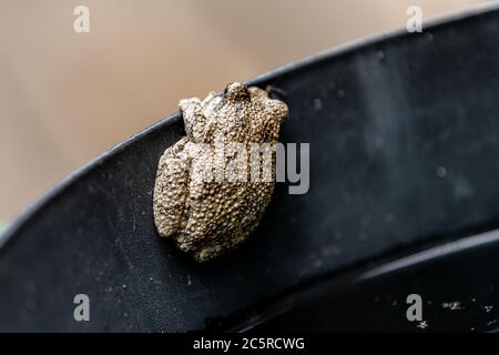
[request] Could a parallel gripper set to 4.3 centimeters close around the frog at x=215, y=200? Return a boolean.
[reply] True
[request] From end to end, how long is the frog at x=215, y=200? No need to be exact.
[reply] Roughly 4 centimeters.
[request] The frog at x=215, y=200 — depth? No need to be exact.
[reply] I'd say 25 centimeters.
